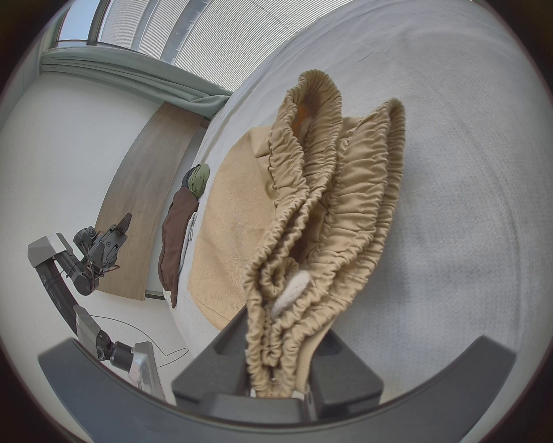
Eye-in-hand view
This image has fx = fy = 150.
Along the camera's viewing axis, the point at <190, 129> is 101.7 centimetres out.
Behind the point at <406, 255>, at a greater camera distance, sits the point at <248, 175>, by 9.7 centimetres.
The camera is separated from the point at <202, 257> by 16.1 centimetres.
The camera sees the point at <374, 294> at a depth of 6.7 centimetres.
